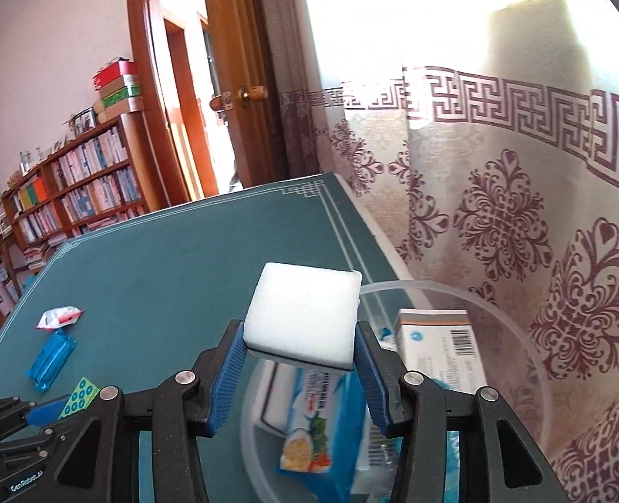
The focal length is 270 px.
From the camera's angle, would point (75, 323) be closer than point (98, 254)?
Yes

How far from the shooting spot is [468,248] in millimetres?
269

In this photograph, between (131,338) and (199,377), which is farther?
(131,338)

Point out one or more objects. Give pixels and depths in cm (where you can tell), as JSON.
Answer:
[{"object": "clear plastic bowl", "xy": [524, 353]}, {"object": "white box", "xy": [441, 353]}, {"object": "white sponge block", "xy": [304, 316], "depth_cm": 11.1}, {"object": "blue noodle packet", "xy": [319, 423], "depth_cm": 11.9}]

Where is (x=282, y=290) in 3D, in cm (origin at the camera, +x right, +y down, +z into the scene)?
(-1.2, 1.8, 12.2)

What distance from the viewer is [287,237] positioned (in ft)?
1.262

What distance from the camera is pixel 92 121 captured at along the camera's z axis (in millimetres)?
1080

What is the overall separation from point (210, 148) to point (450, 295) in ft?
8.951

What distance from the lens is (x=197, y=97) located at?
7.090ft

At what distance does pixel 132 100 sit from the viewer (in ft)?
3.474

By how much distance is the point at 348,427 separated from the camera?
110mm

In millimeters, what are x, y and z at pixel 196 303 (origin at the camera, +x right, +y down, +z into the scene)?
(-132, 62, 293)

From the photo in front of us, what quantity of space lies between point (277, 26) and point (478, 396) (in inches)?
44.59

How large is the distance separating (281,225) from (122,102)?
1357mm

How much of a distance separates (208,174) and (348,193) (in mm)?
2241

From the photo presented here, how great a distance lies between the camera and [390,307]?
233 millimetres

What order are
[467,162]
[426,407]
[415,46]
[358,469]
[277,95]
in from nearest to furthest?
1. [426,407]
2. [358,469]
3. [415,46]
4. [467,162]
5. [277,95]

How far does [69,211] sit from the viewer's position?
127.8 cm
